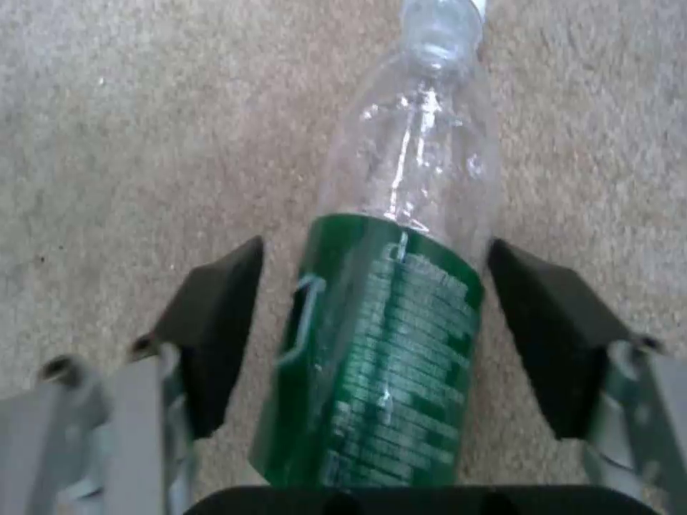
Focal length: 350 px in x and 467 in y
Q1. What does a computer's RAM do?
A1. It temporarily holds the data and programs the computer is currently using.

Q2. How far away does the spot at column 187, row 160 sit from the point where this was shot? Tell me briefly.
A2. It's about 17.3 cm away.

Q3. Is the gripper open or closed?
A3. The gripper is open, with its fingers spread apart.

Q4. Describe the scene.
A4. A clear plastic bottle with a green label lies on a speckled, beige-brown surface. The two dark-tipped fingers of a gripper are on either side of it. Pale printed text covers part of the label, but it is too blurry to read.

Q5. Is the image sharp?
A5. No, it's somewhat blurry.

